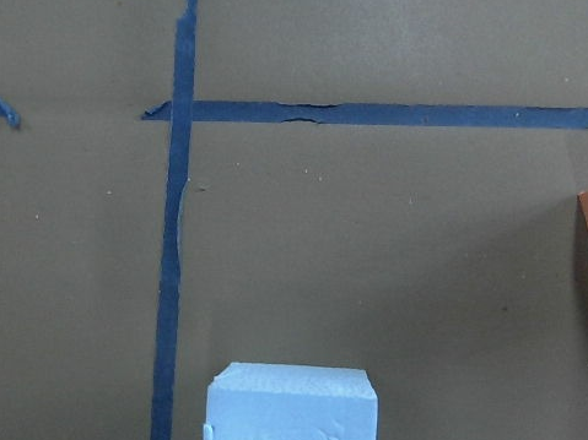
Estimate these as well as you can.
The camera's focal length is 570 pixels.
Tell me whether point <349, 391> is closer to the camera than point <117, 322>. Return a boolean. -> true
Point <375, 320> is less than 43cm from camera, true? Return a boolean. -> true
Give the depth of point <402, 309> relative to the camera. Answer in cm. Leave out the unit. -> 25.6
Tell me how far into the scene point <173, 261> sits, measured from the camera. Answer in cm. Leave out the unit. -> 26.3
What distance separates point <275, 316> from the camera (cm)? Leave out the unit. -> 25.9
